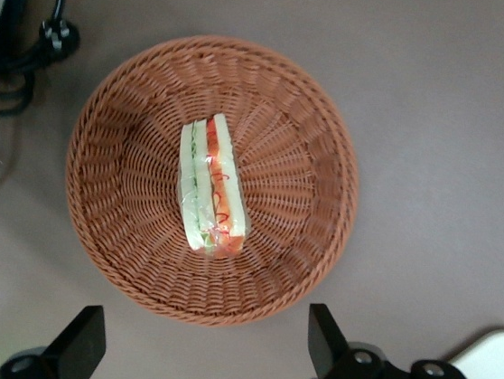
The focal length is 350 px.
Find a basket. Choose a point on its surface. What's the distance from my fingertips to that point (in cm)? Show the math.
Where the fingertips would meet: at (225, 306), depth ≈ 16.3 cm
Basket: at (294, 150), depth ≈ 37.7 cm
Ahead = object depth - fingertip depth = 37.7 - 16.3 = 21.4 cm
Right of the fingertips ≈ 5.9 cm
Down from the fingertips ≈ -9.9 cm
Straight-line distance = √(ahead² + right² + down²) = √(21.4² + 5.9² + (-9.9)²) = 24.3 cm
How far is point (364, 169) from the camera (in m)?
0.387
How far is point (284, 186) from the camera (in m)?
0.384
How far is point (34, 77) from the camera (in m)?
0.389
